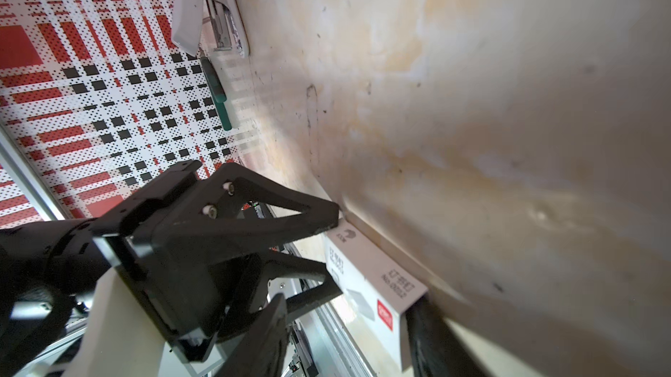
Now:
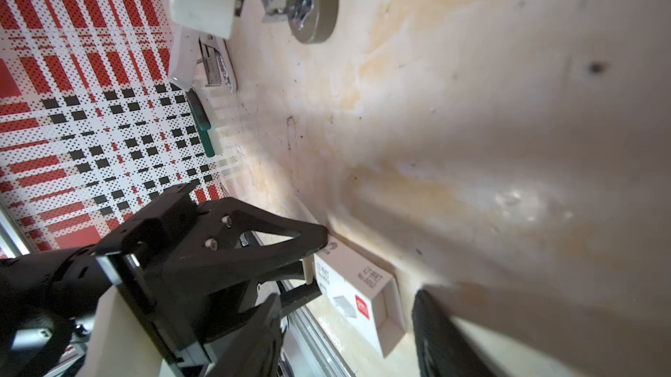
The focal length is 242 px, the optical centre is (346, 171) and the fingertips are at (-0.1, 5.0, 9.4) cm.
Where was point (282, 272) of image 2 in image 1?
[299, 269]
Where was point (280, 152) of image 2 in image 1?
[298, 129]
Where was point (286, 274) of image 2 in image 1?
[302, 273]
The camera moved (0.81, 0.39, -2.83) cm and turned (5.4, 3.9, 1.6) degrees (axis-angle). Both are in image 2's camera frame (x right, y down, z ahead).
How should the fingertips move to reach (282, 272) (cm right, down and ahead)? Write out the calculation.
Same point in image 1: (299, 269)
Lens distortion: small
With the camera's turn undone = (299, 269) rotated by (-5.4, -3.9, -1.6) degrees = (282, 300)
Parallax in y = 300 - 272 = 28 px
Pixels from centre = 300 - 171 = 129 px
Depth = (focal length * move down - pixels from centre * move ahead) / parallax = (242 * 0.39 - 129 * (-2.83)) / 28 = (94.38 - (-365.07)) / 28 = 459.45 / 28 = 16.4 cm
Right of the camera: about -4.3 cm
Down from the camera: about 6.4 cm
From the fingertips = (right, down, depth) - fingertips = (-4.3, 6.4, 16.4) - (-0.1, 5.0, 9.4) = (-4.2, 1.4, 7.0) cm
Between the fingers? no
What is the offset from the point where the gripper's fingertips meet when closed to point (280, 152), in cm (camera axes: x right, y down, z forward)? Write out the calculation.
Same point in image 1: (298, 129)
Lens distortion: small
With the camera's turn undone = (298, 129) rotated by (-5.4, -3.9, -1.6) degrees = (280, 153)
Parallax in y = 153 - 152 = 1 px, too small to triangulate
Estimated depth: about 18.7 cm
Right of the camera = (x - centre x) * depth / focal length = (280 - 346) * 18.7 / 242 = -5.1 cm
Down from the camera = (y - centre y) * depth / focal length = (152 - 171) * 18.7 / 242 = -1.5 cm
From the fingertips = (right, down, depth) - fingertips = (-5.1, -1.5, 18.7) - (-0.1, 5.0, 9.4) = (-5.0, -6.5, 9.3) cm
Between the fingers? no
